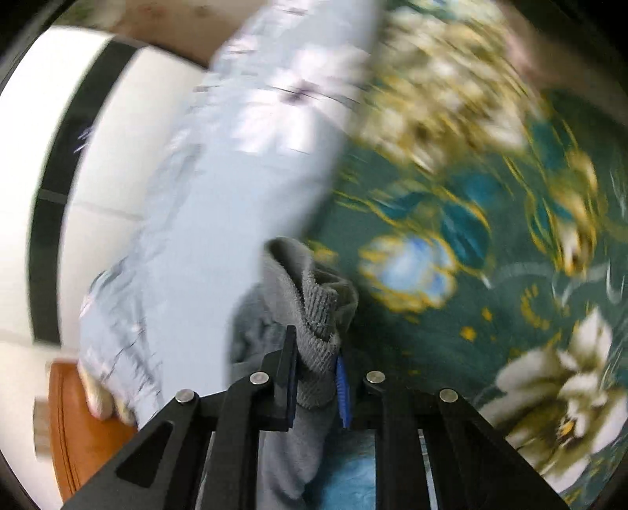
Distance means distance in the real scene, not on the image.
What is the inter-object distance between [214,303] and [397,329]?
25.1 cm

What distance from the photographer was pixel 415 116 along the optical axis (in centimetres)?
20.2

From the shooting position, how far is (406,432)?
0.049 meters

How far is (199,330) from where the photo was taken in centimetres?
35.5

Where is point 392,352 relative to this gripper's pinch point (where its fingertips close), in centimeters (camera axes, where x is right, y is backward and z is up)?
(6.8, -6.3, -3.5)

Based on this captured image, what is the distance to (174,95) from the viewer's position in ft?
3.134

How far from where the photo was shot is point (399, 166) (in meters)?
0.211

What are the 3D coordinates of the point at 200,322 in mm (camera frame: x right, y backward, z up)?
(-183, -355, -85)

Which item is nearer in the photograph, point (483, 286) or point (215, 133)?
point (483, 286)

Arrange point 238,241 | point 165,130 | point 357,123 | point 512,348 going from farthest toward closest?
point 165,130 > point 238,241 > point 357,123 > point 512,348

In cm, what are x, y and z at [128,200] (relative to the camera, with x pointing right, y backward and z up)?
(-111.9, -110.3, 42.0)

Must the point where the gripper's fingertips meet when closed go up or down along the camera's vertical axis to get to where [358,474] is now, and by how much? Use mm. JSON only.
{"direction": "down", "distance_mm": 179}

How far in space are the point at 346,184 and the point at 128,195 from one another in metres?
1.466

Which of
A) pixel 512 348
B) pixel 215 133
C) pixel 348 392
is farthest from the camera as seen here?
pixel 215 133

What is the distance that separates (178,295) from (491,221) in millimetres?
516

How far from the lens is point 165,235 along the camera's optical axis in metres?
0.618

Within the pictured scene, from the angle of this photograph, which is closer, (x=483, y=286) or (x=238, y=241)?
(x=483, y=286)

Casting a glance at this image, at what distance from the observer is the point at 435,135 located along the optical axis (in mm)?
186

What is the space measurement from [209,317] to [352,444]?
10.26 inches

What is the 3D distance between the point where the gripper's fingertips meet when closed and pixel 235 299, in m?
0.185

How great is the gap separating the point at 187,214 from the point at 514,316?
591mm

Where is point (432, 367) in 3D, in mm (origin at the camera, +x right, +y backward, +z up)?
(96, -166, -79)

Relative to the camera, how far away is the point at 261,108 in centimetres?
30.3

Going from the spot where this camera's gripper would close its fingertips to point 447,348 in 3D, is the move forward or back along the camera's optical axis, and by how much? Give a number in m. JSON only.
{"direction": "forward", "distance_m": 0.032}

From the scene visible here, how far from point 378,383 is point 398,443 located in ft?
0.088

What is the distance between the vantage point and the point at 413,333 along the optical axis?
18.3 cm

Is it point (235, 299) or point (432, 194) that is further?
point (235, 299)
